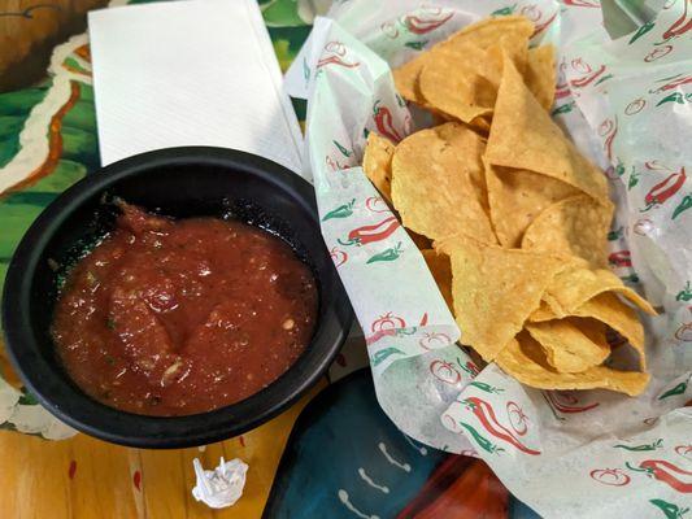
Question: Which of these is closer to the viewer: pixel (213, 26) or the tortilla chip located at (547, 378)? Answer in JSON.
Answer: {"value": "tortilla chip located at (547, 378)"}

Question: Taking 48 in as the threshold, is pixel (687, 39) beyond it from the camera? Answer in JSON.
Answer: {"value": false}

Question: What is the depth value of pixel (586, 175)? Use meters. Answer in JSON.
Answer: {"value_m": 0.519}

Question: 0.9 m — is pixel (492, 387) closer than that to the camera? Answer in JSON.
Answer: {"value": true}

